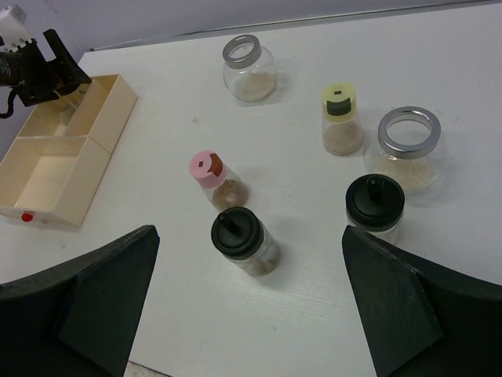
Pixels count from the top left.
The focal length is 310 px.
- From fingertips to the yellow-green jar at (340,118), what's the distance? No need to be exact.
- Distance is 13 in.
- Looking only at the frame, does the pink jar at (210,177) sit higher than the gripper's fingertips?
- Yes.
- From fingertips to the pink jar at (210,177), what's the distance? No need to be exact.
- Distance is 11 in.
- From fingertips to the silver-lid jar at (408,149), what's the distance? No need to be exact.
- Distance is 11 in.
